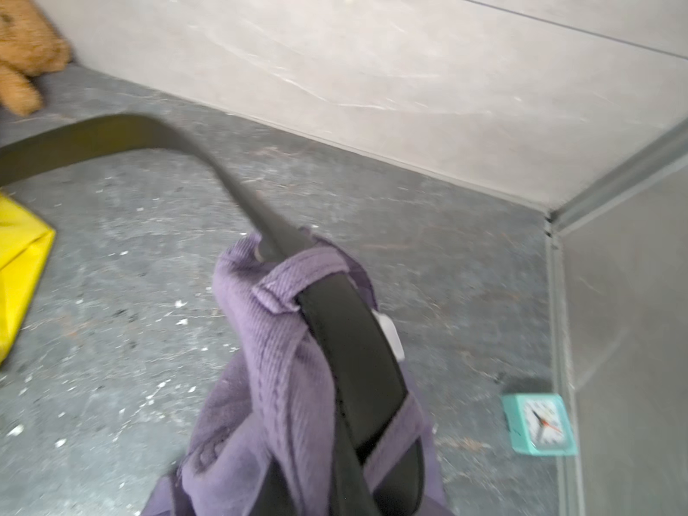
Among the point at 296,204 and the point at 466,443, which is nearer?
the point at 466,443

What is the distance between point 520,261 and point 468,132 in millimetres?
207

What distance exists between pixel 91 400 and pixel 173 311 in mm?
125

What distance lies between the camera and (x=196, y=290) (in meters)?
0.376

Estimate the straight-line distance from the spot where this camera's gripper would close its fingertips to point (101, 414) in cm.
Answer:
36.3

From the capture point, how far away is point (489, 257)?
18.90 inches

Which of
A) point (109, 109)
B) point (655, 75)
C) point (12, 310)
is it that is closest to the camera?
point (12, 310)

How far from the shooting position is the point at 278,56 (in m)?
0.430

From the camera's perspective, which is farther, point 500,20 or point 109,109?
point 109,109

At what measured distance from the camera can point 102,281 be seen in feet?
1.184

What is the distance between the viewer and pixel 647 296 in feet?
1.328

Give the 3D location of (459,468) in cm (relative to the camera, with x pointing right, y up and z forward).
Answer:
(13.5, -23.1, 35.5)

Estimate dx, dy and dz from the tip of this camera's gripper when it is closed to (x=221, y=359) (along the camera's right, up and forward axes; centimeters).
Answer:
(-14.6, -6.8, 25.5)

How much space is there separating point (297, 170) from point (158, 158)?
22.8cm

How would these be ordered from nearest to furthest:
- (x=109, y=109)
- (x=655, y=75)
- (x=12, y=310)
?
(x=12, y=310) → (x=655, y=75) → (x=109, y=109)

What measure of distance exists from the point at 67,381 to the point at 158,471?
149mm

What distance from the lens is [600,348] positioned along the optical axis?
0.436m

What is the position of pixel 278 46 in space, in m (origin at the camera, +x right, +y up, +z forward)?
(-0.097, 0.289, 0.417)

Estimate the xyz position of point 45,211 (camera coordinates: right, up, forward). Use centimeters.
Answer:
(-43.9, 6.4, 38.5)

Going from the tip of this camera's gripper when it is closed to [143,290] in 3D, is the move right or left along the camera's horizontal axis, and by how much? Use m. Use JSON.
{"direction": "left", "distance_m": 0.261}

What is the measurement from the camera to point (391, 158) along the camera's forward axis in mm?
527

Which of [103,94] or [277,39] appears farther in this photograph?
[103,94]

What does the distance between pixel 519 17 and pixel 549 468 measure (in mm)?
494

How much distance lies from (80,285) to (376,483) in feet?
1.502

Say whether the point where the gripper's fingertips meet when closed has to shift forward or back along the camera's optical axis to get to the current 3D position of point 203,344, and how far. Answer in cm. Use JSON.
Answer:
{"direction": "forward", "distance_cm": 25.7}

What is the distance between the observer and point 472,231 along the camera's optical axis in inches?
19.46

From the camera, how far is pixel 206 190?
0.439 meters
